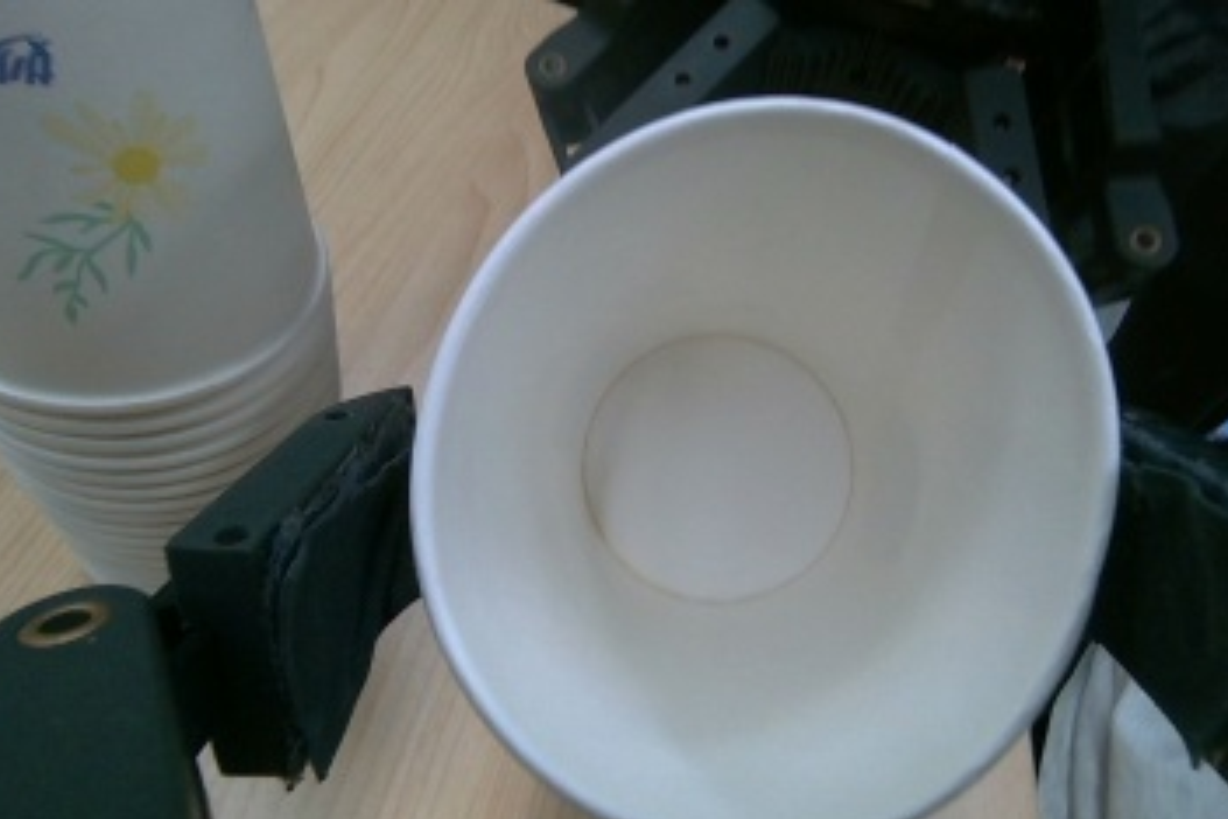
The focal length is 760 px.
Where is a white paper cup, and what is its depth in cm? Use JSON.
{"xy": [764, 484], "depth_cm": 13.5}
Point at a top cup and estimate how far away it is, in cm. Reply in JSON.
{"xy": [113, 243], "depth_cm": 11.3}
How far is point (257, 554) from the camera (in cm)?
6.5
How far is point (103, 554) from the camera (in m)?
0.177
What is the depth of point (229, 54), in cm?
11.3
